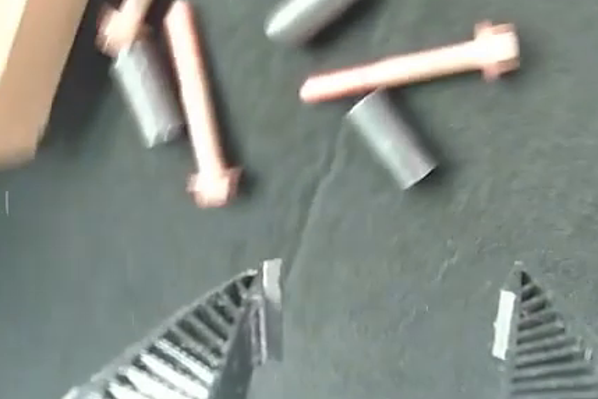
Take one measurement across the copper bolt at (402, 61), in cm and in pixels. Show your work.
True span ≈ 6.7 cm
Edge pixels: (323, 72), (517, 46)
Span in pixels = √((517 − 323)² + (72 − 46)²) = 196 px
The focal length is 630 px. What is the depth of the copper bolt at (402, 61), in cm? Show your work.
Depth = focal length × true span / span in pixels = 630 × 6.7 / 196 = 21.5 cm
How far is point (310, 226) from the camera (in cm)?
24.4
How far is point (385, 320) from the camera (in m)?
0.25
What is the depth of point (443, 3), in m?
0.21
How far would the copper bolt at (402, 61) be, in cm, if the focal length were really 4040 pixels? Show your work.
Depth = focal length × true span / span in pixels = 4040 × 6.7 / 196 = 138.1 cm
